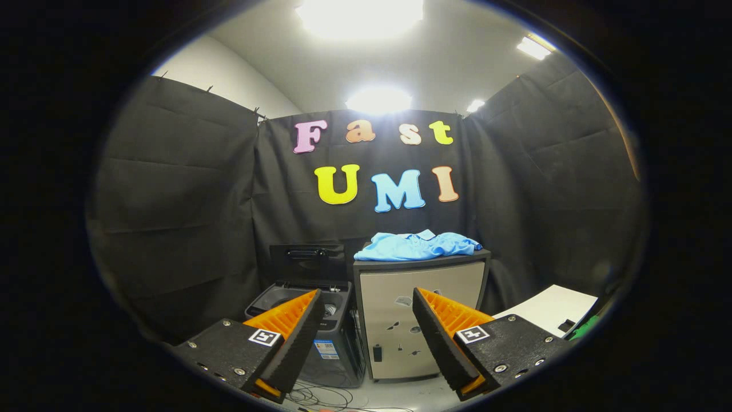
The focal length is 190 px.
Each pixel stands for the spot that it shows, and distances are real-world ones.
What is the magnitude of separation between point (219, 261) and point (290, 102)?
2.731 m

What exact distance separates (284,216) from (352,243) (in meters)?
0.514

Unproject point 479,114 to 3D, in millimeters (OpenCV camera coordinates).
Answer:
(933, -967, 1177)

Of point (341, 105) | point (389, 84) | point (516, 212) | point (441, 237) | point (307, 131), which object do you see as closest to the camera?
point (441, 237)

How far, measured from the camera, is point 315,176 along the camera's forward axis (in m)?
1.305

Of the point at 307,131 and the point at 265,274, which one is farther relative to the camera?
the point at 307,131

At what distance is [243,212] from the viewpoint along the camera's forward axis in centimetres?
101.4

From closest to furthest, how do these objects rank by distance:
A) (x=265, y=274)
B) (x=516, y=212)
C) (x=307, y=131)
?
(x=516, y=212) < (x=265, y=274) < (x=307, y=131)

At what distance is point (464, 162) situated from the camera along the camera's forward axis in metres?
1.345

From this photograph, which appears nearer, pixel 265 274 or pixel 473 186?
pixel 265 274

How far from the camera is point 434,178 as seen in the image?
1333 mm

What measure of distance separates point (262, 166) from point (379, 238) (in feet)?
3.390

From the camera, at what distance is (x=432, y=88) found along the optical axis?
2.136m

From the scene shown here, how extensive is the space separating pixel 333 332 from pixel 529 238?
3.866 ft

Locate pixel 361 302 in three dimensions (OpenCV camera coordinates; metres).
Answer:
(-0.025, 0.303, 0.500)

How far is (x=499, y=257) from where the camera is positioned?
103.5 centimetres

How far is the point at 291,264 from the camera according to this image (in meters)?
0.776

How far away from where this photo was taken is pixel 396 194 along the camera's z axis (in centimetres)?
132.5

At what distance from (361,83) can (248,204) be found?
2445 mm

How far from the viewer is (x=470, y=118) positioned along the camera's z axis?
1.301 metres

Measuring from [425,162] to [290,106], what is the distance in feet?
7.736

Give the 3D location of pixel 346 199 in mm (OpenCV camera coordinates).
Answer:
(-169, -116, 1317)

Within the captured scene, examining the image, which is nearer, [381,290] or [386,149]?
[381,290]
